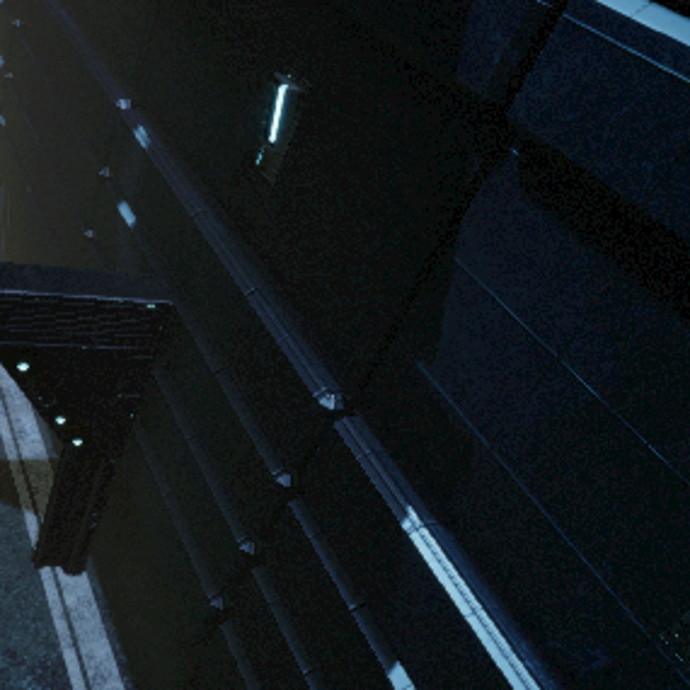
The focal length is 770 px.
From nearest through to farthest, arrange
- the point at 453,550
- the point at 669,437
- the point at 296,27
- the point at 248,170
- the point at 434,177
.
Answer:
the point at 669,437 → the point at 453,550 → the point at 434,177 → the point at 296,27 → the point at 248,170

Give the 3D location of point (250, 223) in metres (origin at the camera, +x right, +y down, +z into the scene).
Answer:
(-0.99, -1.17, 7.95)

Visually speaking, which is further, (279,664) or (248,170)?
(248,170)

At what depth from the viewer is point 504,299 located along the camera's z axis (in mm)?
5430

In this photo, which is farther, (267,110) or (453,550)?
(267,110)

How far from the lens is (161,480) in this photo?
8.97 meters

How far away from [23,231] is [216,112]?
7.77m

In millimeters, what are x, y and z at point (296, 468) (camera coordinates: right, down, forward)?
(-464, 1146, 7100)

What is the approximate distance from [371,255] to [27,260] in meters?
10.1

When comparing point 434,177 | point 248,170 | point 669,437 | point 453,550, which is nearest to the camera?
point 669,437

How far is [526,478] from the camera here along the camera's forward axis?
17.0 ft

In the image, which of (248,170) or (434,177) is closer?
(434,177)

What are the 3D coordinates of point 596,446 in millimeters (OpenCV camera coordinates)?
(1395, 621, 4818)

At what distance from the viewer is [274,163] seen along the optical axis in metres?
7.66

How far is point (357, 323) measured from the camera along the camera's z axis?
6568 mm

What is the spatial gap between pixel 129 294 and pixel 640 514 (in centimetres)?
575

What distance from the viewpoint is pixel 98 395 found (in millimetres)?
8947

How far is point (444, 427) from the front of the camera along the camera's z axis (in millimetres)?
5740

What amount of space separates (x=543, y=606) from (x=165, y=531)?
16.5 feet

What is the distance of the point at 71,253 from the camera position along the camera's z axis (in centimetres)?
1168

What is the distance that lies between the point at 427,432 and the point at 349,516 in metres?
0.93

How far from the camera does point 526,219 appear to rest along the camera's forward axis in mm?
5354

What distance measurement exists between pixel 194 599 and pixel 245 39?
228 inches
